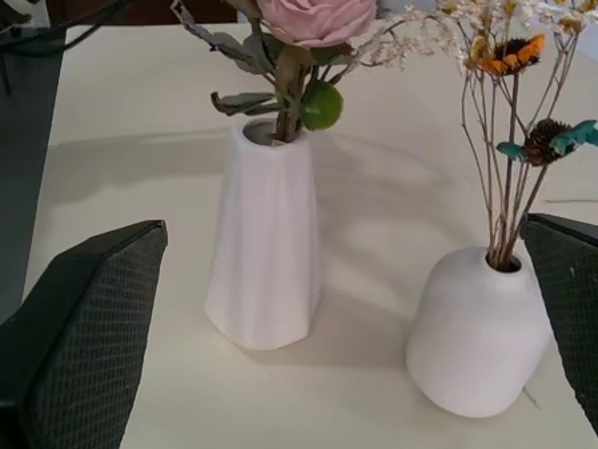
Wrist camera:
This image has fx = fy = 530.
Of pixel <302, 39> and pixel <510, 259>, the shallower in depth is pixel <302, 39>.
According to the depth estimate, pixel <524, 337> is 27.5 cm from the camera.
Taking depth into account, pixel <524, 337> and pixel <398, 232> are 18.6 cm apart.
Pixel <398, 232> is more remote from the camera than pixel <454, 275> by 16.0 cm.
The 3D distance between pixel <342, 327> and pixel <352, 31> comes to 22.0 cm.
